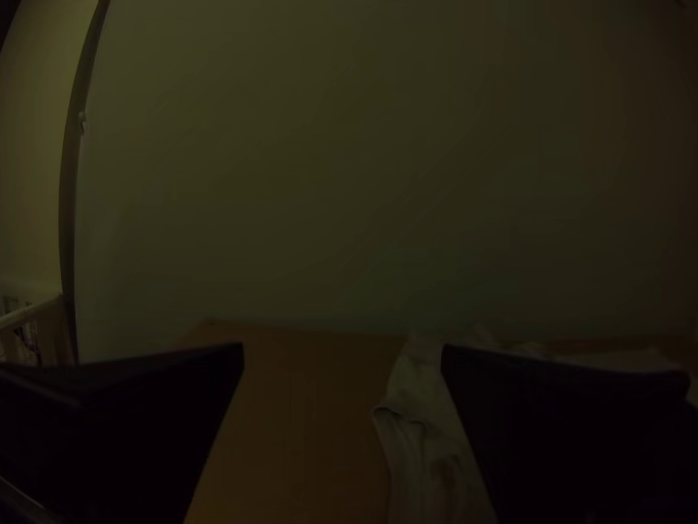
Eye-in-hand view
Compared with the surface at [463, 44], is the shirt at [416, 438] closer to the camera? yes
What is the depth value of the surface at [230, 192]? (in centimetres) 54.2 centimetres
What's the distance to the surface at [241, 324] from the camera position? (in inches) 22.5 inches
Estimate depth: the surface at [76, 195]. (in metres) 0.534 metres
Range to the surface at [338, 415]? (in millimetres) 326 millimetres
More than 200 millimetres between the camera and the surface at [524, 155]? yes
